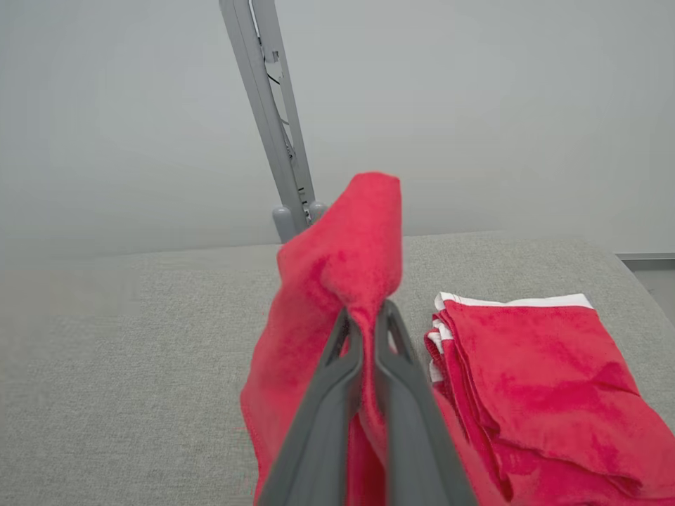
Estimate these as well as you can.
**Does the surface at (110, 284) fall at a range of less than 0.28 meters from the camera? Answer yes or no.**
no

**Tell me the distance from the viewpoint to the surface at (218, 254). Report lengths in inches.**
The camera is 17.8 inches from the surface at (218, 254).

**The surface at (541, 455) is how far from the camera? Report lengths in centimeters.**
Maybe 19.1 centimeters.

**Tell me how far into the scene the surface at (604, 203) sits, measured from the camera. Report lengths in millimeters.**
655 millimeters from the camera.

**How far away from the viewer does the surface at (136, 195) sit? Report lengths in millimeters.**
About 712 millimeters.

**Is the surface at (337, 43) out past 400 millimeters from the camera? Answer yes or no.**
yes

